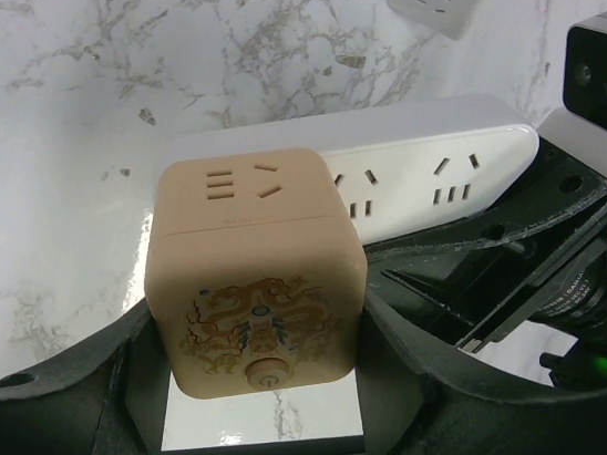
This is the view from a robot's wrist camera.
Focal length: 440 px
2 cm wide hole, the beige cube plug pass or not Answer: no
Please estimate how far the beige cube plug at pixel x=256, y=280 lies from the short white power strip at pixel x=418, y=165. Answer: 9.0 cm
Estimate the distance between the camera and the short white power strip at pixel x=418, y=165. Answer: 16.2 cm
